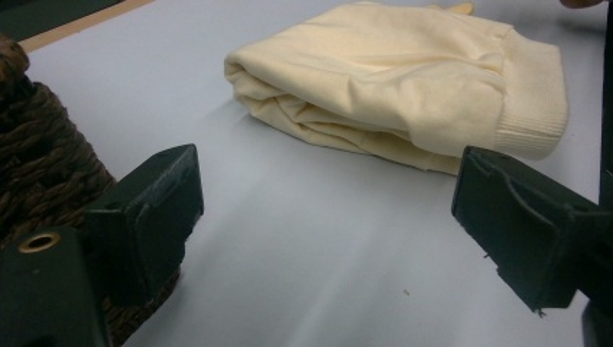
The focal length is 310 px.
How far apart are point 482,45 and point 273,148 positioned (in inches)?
5.88

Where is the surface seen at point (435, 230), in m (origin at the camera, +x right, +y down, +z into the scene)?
(0.071, 0.031, 0.173)

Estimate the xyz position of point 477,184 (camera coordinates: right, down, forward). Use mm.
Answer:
(48, 3, 88)

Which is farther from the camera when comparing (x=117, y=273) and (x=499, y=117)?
(x=499, y=117)

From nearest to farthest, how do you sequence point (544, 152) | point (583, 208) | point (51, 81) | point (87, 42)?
point (583, 208) → point (544, 152) → point (51, 81) → point (87, 42)

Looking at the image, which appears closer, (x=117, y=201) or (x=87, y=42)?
(x=117, y=201)

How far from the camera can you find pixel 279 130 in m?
0.233

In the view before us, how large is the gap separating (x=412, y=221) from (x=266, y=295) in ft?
0.292

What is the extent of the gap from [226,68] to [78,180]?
0.496 ft

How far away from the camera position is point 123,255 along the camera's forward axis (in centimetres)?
6.4

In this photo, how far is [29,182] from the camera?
3.24 inches

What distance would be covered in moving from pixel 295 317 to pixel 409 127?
4.21 inches

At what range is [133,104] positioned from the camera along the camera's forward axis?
0.262m

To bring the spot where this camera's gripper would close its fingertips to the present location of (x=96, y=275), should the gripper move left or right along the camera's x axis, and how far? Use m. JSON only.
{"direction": "left", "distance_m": 0.051}

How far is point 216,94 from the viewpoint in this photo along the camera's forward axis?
0.879 ft

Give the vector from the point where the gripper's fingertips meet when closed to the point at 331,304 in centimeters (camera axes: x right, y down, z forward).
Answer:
(0.2, 6.0, 3.6)

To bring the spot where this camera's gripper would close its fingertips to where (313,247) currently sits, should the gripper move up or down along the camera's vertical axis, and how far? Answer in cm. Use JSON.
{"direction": "down", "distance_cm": 3.8}

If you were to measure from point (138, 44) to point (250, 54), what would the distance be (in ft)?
0.677

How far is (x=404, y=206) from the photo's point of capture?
0.605 feet

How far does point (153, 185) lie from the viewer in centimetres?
7.2

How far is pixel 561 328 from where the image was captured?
138 millimetres

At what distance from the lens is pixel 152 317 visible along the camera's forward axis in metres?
0.146

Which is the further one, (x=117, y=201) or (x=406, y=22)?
(x=406, y=22)

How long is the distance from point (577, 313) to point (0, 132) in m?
0.220

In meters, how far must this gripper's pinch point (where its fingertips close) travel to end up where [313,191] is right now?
0.083

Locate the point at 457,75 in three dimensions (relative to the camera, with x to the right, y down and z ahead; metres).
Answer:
(0.077, -0.050, 0.160)

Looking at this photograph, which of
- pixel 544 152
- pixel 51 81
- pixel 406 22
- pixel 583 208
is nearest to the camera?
pixel 583 208
